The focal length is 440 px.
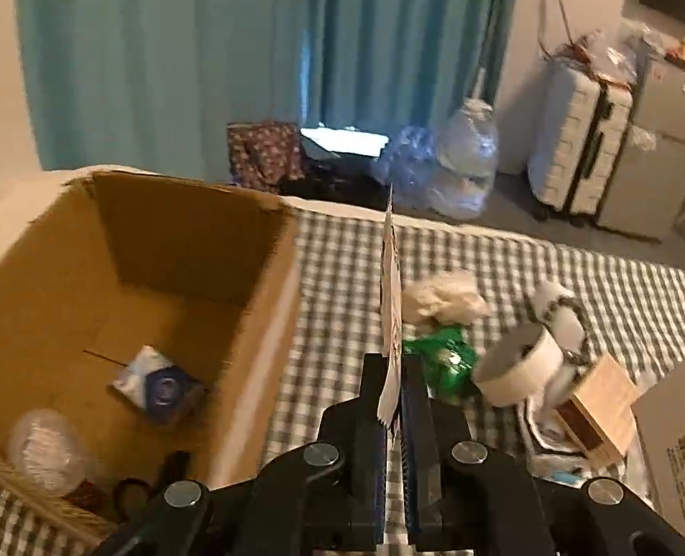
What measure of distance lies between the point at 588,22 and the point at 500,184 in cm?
84.4

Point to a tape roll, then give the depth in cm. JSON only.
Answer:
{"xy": [521, 363], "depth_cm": 31.3}

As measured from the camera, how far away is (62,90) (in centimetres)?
66.1

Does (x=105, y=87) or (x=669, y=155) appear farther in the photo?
(x=669, y=155)

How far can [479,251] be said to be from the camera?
498 millimetres

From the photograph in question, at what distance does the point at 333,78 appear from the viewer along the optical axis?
1.906 meters

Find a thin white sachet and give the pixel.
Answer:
(392, 309)

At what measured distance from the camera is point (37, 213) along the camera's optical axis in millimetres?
512

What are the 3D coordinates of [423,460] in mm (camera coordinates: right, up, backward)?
(14, -32, -73)

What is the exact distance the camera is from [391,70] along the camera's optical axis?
1842mm

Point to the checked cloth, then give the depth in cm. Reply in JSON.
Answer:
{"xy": [658, 288], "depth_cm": 46.4}

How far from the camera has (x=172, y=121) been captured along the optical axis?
1025 mm

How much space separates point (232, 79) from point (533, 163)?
1.266m

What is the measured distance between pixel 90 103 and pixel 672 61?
1858 mm

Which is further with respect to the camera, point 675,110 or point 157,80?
point 675,110

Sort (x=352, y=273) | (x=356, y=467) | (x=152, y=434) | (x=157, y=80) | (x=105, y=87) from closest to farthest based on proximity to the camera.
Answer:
(x=356, y=467) → (x=152, y=434) → (x=352, y=273) → (x=105, y=87) → (x=157, y=80)

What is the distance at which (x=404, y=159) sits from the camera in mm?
1592

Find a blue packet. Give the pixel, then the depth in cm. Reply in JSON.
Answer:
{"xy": [158, 385], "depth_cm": 34.3}

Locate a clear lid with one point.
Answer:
(47, 446)

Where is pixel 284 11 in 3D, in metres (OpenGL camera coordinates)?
(-0.257, 1.042, -1.515)

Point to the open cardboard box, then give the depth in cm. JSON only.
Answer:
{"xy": [255, 317], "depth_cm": 25.1}

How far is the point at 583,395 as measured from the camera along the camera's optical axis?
0.298 m

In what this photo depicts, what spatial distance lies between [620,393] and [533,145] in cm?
174.5
